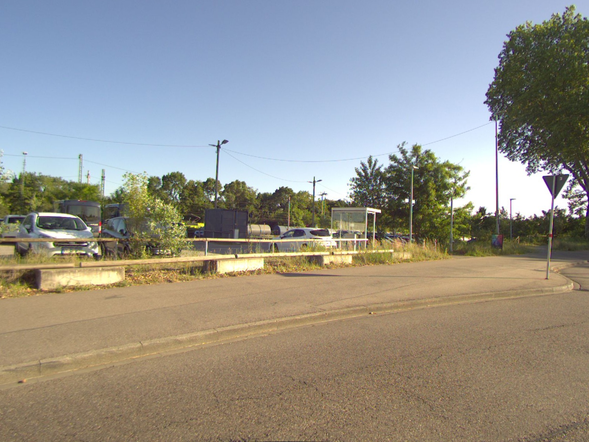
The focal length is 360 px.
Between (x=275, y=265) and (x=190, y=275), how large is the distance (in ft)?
9.47

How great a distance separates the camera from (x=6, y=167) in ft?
29.8

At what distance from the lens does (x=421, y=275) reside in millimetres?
10263

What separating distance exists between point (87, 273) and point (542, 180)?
1328cm

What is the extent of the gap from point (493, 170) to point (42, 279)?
24.4m

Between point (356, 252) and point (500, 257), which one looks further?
point (500, 257)

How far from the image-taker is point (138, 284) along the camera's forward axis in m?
7.57

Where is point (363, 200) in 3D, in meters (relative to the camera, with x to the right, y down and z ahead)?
(4.44, -1.27, 23.45)

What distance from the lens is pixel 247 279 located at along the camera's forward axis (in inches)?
338

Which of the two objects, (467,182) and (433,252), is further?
(467,182)

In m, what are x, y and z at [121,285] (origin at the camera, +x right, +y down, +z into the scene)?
(-3.57, 1.28, 7.43)

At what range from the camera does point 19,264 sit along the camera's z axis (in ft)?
23.7

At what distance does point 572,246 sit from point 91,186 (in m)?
44.6

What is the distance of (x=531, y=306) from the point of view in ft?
23.7

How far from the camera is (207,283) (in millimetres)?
7915

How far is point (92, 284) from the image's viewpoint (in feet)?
24.4

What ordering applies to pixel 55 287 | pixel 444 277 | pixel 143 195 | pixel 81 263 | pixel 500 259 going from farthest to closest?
pixel 500 259, pixel 143 195, pixel 444 277, pixel 81 263, pixel 55 287

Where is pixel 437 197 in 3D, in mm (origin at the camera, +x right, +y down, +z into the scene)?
(10054, -1599, 25663)

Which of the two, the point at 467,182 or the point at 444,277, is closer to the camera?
the point at 444,277

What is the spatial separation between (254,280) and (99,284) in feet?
10.8

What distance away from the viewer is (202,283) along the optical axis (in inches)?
311

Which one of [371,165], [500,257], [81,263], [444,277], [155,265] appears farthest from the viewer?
[371,165]

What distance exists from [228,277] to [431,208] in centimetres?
1987
